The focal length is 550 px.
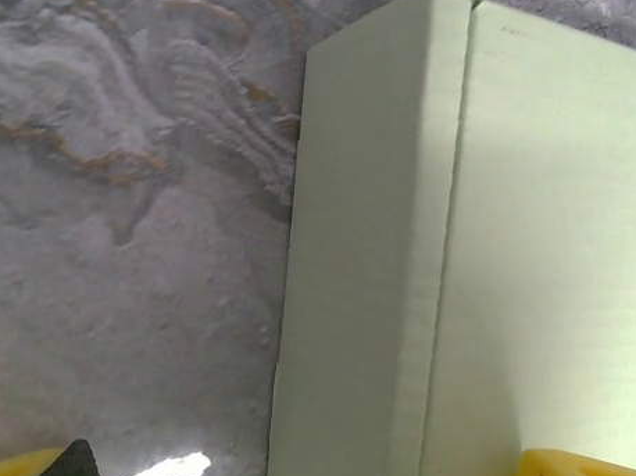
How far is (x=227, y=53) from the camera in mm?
101

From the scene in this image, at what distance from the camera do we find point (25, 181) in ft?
0.284

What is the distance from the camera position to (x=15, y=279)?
0.285 feet

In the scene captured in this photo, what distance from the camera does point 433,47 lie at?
76 millimetres

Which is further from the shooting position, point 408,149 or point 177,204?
point 177,204

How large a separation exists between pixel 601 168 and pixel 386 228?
41 mm

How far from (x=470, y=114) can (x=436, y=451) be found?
1.95 inches

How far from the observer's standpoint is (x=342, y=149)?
9.3cm

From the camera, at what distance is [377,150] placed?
84 mm

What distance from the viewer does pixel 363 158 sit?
0.285ft

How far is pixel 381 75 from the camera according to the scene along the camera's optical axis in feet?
0.276

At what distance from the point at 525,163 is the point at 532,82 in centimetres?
1.2

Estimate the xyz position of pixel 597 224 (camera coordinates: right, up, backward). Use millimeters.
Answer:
(47, 2, -94)

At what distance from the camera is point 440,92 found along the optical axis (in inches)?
3.02

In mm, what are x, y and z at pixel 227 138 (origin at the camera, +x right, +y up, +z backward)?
(-17, 19, -102)

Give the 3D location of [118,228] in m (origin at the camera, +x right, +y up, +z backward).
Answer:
(-0.035, 0.002, -0.094)

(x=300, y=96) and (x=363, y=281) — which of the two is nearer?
(x=363, y=281)

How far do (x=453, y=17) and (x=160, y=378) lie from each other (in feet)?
0.254

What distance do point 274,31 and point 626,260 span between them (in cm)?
7.7

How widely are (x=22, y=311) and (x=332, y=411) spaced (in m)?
0.054
